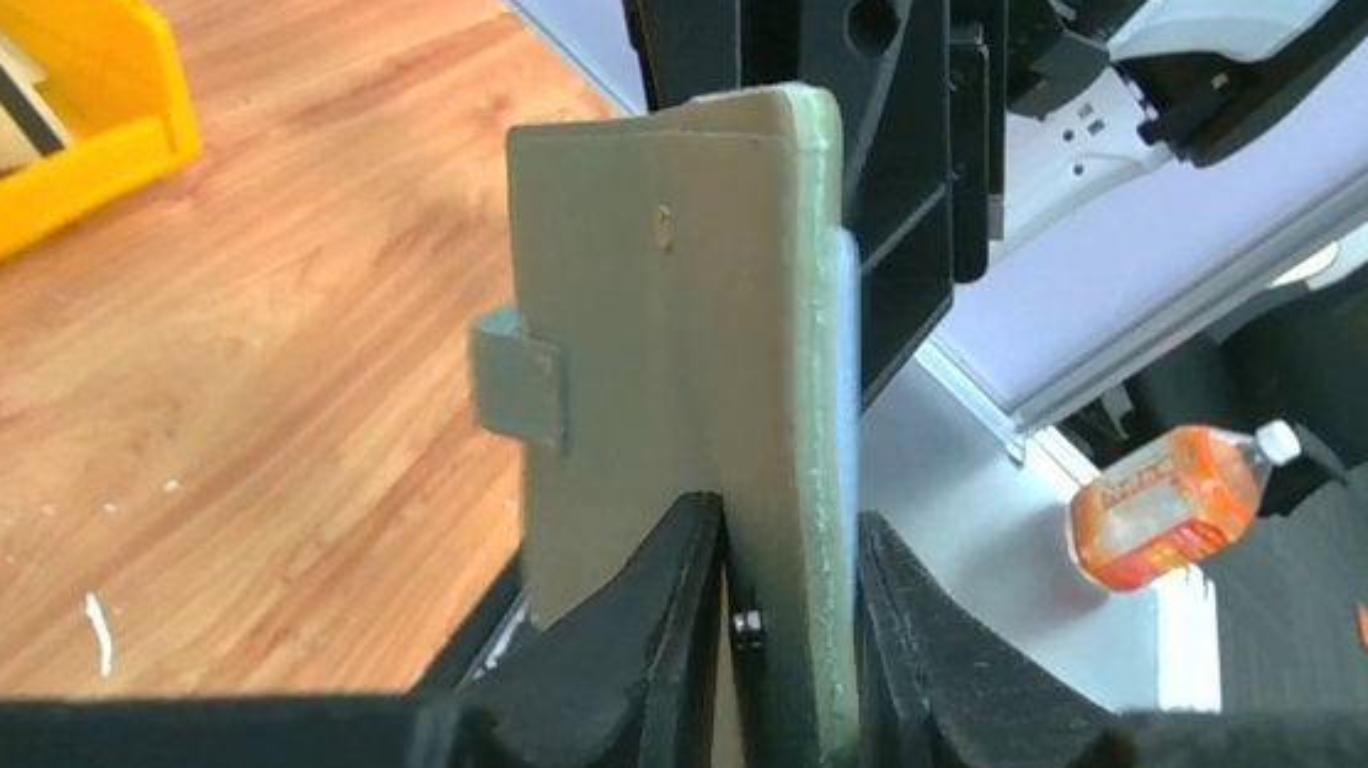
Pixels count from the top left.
is a 0.2 m opening between the fingers too small for the orange bottle?
Answer:
no
For the orange bottle to end up horizontally centred in the image, which way sideways does it need to move?
Answer:
left
